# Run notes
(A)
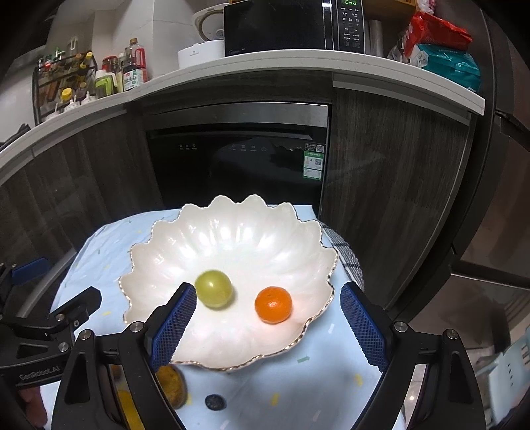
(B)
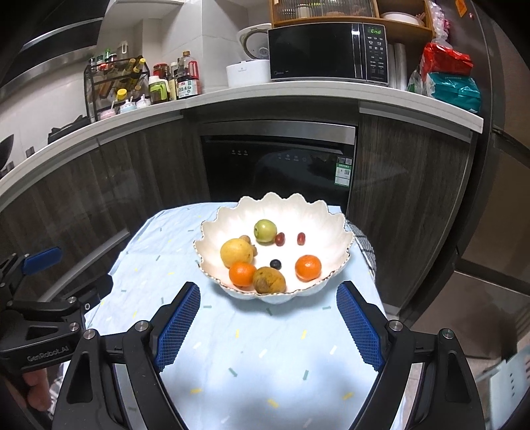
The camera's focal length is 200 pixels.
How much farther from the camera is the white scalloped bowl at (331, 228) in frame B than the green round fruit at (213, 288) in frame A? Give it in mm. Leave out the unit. 159
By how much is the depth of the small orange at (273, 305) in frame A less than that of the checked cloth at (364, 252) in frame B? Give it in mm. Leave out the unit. 175
